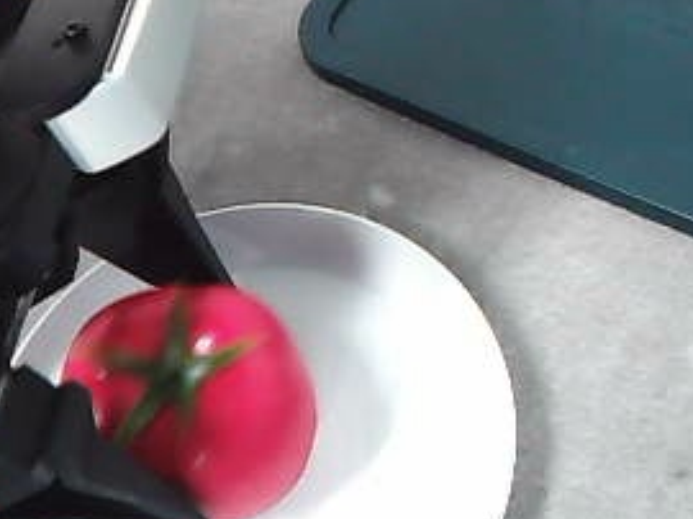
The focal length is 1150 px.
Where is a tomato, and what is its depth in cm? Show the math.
Location: (204, 402)
Opposite edges: (113, 303), (302, 473)
Size in pixels = sqrt((302 - 113)^2 + (473 - 303)^2) = 254 px
Physical size: about 7.9 cm
Depth = focal length * physical size / size in pixels = 1150 * 7.9 / 254 = 35.8 cm
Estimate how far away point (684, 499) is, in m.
0.353
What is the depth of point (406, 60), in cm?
44.7
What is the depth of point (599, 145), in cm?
40.7
